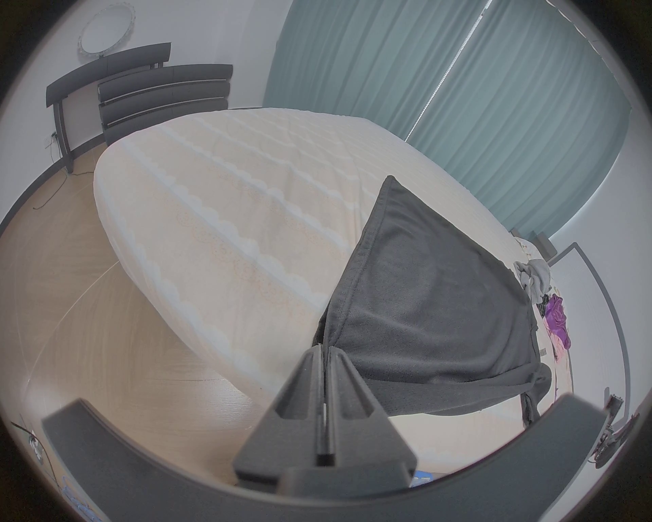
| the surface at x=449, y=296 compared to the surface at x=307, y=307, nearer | the surface at x=307, y=307 |
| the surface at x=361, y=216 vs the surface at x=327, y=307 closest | the surface at x=327, y=307 |
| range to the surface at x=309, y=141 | 0.358 metres |
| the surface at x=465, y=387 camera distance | 0.134 metres |
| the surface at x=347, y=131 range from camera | 0.555 metres |
